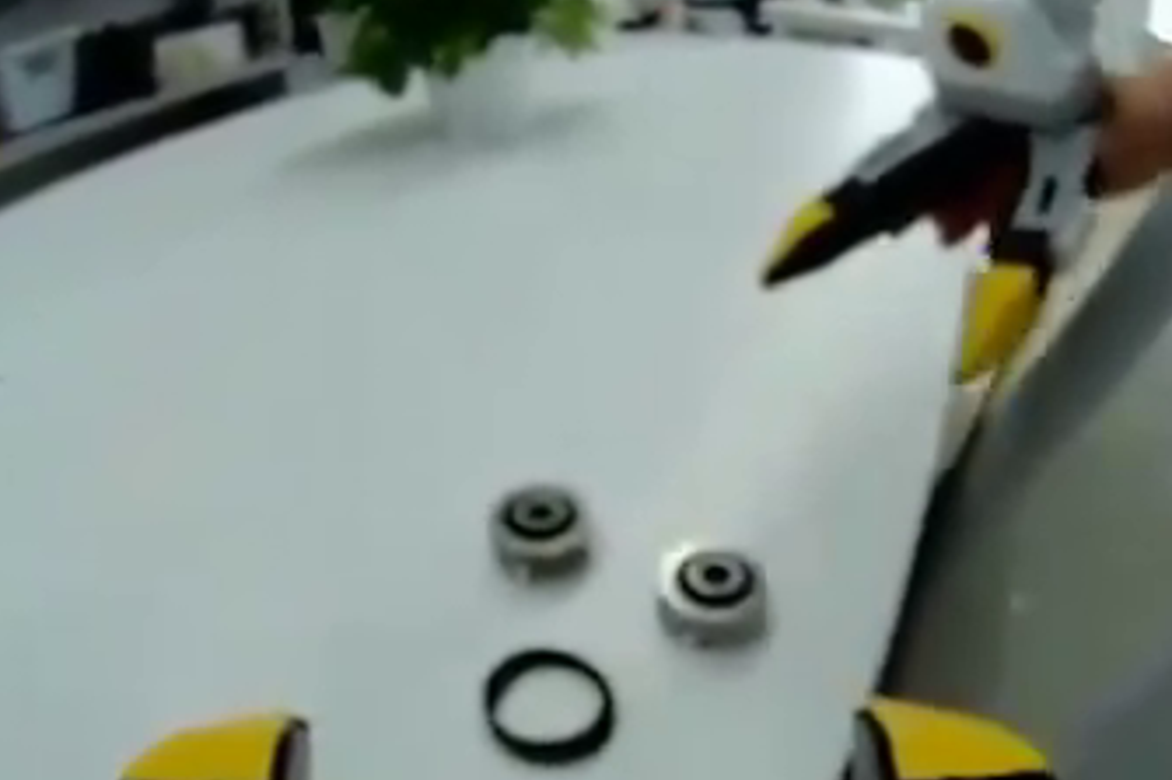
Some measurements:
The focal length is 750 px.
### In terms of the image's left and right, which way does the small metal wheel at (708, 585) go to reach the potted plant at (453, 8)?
left

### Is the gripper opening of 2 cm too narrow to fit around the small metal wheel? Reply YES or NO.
YES

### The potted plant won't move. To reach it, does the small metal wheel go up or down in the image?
up

